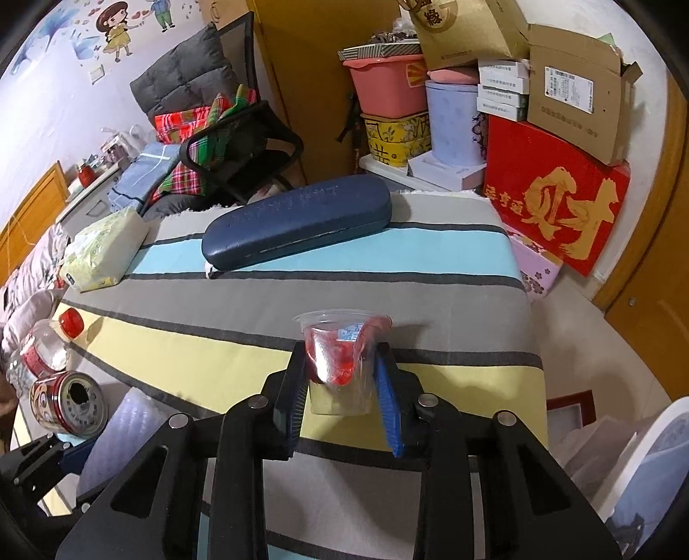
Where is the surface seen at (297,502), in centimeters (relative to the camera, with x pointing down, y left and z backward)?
(9.5, 1.8, -8.6)

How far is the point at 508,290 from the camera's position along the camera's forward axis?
0.438ft

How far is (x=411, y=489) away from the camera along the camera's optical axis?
0.271 ft

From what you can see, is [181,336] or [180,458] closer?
[180,458]

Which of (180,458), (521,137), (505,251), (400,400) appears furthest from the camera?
(521,137)

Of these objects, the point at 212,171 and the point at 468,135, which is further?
the point at 468,135

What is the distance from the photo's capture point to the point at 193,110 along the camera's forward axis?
54.0cm

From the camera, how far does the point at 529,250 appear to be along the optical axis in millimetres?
582

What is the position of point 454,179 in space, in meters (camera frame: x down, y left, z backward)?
(-0.285, -0.312, -0.622)

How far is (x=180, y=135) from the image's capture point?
579 mm

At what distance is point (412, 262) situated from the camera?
0.531ft

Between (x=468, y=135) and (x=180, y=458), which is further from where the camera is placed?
(x=468, y=135)

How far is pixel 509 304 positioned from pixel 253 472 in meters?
0.145

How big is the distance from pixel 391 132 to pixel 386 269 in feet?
2.398

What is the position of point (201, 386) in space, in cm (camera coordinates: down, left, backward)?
(5.9, 8.0, -13.3)

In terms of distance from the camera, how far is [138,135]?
33.20 inches

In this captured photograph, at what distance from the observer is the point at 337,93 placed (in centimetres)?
71.1

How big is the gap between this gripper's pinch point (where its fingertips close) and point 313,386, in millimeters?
27

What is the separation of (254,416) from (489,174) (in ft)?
2.536

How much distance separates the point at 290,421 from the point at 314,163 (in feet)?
2.974

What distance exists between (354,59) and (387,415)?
871 millimetres

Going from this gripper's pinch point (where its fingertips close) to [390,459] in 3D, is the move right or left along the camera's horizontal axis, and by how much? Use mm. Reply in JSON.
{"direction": "right", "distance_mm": 21}

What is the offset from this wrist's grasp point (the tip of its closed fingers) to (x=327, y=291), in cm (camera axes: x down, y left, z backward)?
(-3.3, 0.7, -3.1)

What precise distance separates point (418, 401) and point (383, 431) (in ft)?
0.126

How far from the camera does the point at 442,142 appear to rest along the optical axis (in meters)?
0.653

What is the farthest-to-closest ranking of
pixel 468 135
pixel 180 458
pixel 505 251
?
1. pixel 468 135
2. pixel 505 251
3. pixel 180 458

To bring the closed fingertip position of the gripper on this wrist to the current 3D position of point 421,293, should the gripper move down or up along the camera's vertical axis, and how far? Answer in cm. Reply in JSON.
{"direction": "up", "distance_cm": 3.2}
